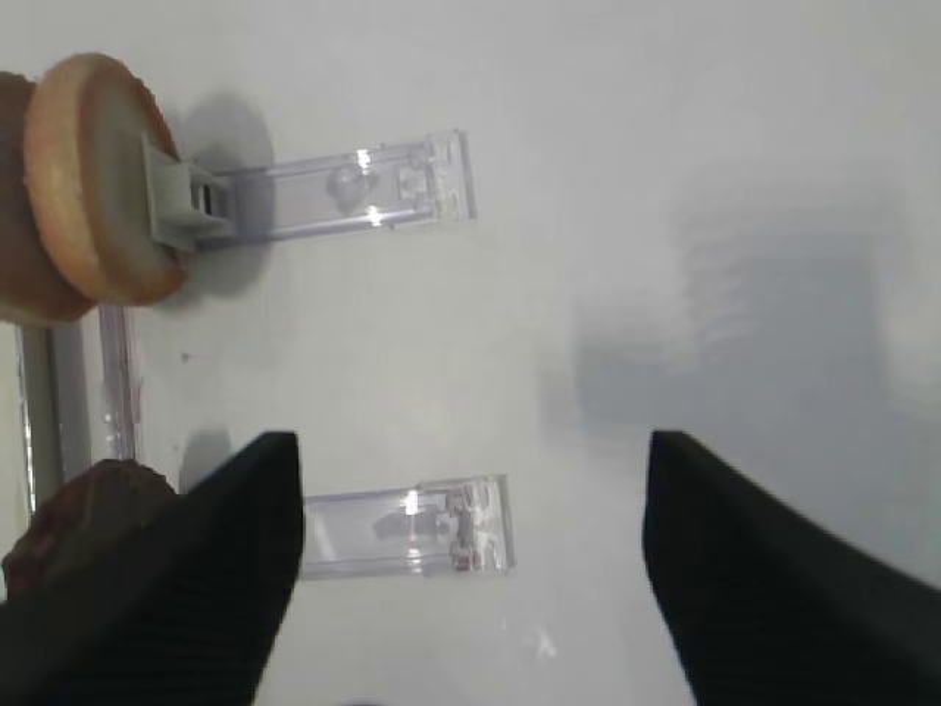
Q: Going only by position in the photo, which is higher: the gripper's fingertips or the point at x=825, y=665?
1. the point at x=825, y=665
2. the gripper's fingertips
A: 2
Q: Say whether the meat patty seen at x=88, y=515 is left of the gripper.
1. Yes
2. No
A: 1
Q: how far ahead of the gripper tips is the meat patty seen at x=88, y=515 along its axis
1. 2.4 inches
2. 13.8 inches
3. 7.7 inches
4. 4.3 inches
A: 4
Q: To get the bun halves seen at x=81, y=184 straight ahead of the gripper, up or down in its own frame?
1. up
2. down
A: 1
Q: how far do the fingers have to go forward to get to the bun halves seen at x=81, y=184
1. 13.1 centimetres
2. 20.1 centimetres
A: 1
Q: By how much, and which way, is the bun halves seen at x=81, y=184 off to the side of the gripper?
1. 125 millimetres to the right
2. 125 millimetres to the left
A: 2
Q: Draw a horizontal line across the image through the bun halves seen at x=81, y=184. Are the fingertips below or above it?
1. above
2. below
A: 2
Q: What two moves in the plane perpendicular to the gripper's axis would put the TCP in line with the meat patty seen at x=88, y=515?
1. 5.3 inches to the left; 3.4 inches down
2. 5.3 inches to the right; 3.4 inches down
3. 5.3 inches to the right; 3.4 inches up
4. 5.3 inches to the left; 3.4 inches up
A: 1
